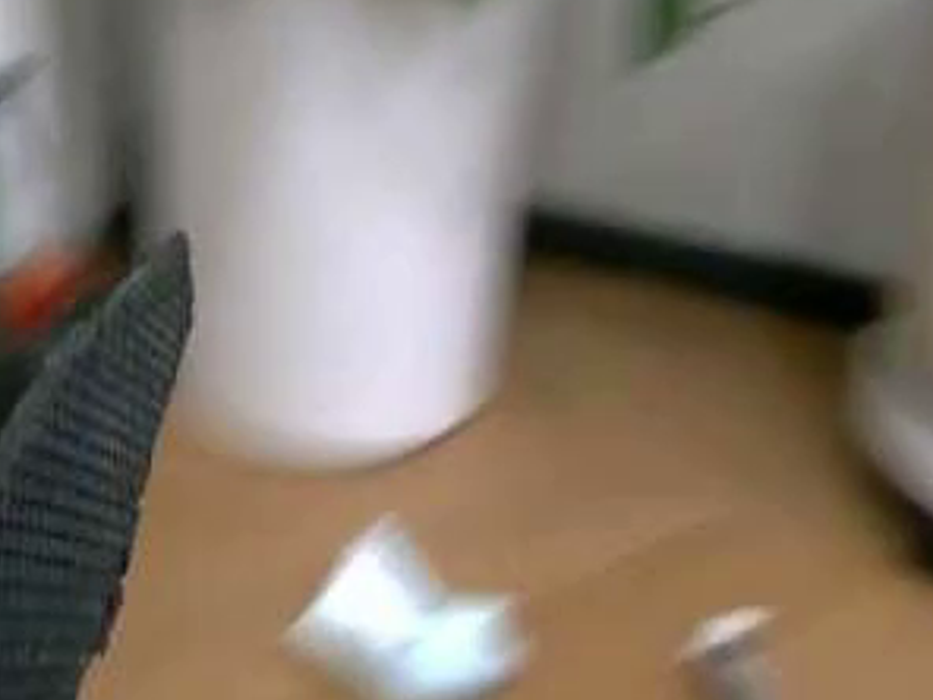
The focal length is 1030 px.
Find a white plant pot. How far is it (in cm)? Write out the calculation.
Location: (326, 178)
Opposite edges: (153, 141), (522, 156)
Size in the image = sqrt((522 - 153)^2 + (156 - 141)^2) = 369 px
Actual size ≈ 34.0 cm
Distance = focal length * actual size / size in the image = 1030 * 34.0 / 369 = 94.9 cm
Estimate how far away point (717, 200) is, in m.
1.378
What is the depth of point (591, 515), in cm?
93.1
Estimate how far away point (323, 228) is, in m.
0.882
